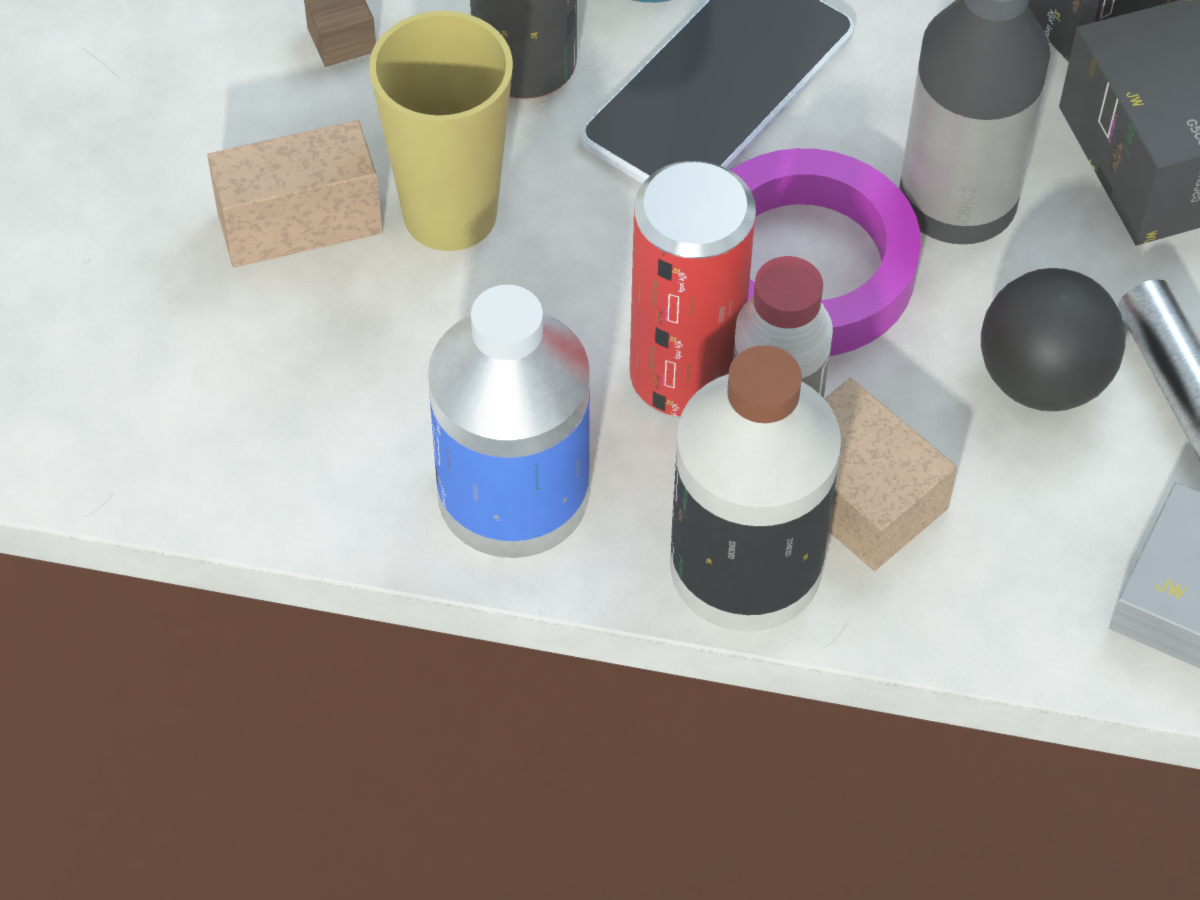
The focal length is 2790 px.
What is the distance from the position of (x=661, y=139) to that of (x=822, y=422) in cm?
27.3

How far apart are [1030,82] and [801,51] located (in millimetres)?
178

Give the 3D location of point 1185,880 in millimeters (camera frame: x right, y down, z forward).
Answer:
(458, 337, 2183)

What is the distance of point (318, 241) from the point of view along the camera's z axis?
1.359 metres

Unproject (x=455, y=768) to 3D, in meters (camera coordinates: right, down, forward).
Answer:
(-0.116, 0.255, 2.231)

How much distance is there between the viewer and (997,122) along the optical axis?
1290 millimetres

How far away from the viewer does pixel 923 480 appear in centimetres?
125.0

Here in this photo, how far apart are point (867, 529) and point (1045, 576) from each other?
0.088 m

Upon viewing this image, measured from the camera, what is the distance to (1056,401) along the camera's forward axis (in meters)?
1.281

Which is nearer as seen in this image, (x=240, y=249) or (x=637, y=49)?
(x=240, y=249)

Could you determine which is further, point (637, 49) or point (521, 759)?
point (521, 759)

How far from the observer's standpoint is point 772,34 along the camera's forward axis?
1.430 metres

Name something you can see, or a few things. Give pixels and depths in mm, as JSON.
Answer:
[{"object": "ball", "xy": [1053, 339], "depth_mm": 1264}, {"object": "box", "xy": [296, 193], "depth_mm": 1324}]

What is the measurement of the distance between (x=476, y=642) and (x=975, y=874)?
0.446 m

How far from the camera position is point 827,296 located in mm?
1351

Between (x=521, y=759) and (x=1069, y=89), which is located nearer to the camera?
(x=1069, y=89)

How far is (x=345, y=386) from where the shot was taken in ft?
4.333

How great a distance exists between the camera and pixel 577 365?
1.200 m
